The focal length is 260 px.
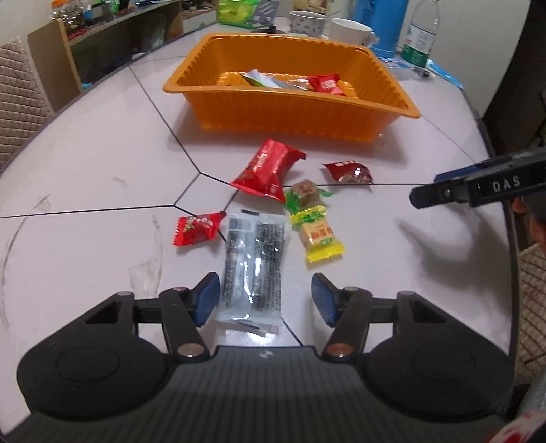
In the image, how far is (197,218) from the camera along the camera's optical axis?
192 mm

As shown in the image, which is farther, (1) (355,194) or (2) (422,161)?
(2) (422,161)

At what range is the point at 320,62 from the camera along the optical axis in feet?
1.169

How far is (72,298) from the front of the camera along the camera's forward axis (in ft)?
0.538

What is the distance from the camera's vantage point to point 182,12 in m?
0.878

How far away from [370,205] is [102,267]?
25.5 cm

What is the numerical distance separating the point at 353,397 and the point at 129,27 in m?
1.581

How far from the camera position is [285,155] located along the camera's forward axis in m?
0.219

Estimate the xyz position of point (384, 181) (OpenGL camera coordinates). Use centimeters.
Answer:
(13.0, 3.7, -25.5)

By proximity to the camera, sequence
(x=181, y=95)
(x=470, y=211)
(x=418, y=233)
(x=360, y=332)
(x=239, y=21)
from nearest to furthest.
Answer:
(x=360, y=332) < (x=418, y=233) < (x=470, y=211) < (x=181, y=95) < (x=239, y=21)

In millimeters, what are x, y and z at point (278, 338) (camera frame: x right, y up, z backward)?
(9, -88, -165)

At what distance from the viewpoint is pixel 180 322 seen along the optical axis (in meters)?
0.074

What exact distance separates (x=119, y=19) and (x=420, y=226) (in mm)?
1099

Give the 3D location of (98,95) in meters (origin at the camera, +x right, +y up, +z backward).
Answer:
(-0.301, 0.215, -0.346)

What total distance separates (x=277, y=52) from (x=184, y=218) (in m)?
0.313

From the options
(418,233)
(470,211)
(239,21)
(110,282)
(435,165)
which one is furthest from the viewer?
(239,21)

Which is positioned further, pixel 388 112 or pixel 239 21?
pixel 239 21

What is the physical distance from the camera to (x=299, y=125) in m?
0.273

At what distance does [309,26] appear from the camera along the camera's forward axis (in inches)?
17.94

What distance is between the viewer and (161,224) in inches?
8.33

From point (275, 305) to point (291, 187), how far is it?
4.19 inches

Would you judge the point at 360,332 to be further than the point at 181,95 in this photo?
No

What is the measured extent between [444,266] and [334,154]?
169 mm
